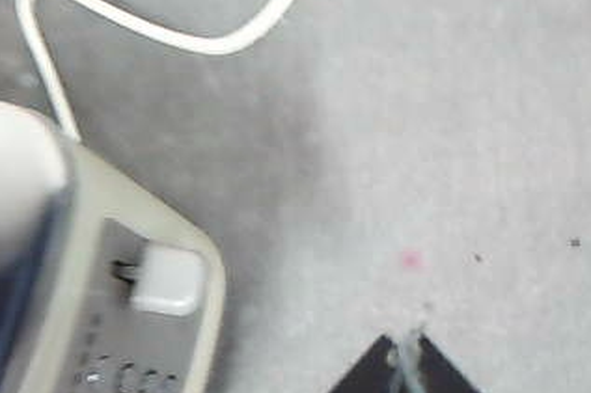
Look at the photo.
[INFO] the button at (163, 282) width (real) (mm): 28
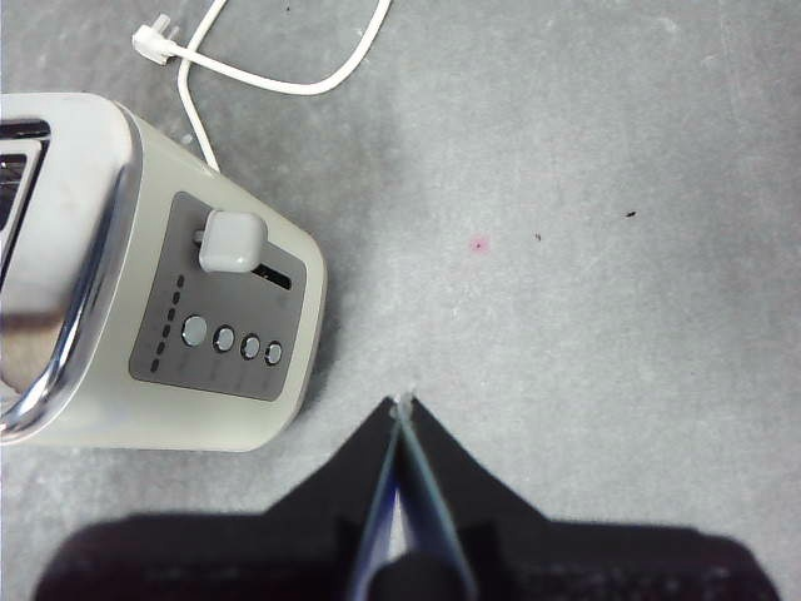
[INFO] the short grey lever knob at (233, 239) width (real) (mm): 28
